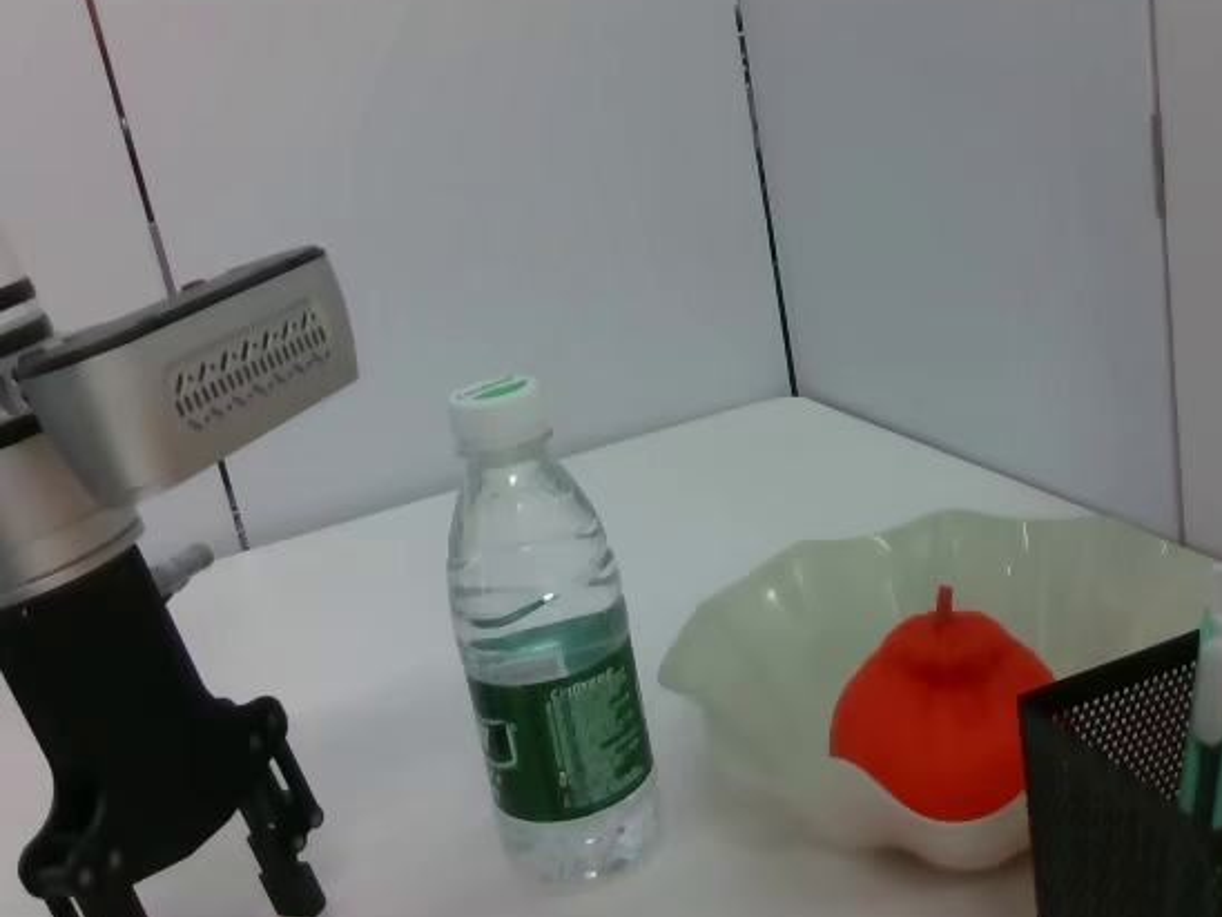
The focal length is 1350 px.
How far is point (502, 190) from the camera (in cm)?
89.0
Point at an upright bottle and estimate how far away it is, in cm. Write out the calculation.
Pixel: (545, 645)
Endpoints: (493, 383), (592, 879)
Span in pixels = sqrt((592 - 493)**2 + (879 - 383)**2) = 506 px
Actual span ~ 17.9 cm
Depth = focal length * actual span / span in pixels = 1350 * 17.9 / 506 = 47.8 cm
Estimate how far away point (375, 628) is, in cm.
71.9
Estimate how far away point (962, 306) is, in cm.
78.0
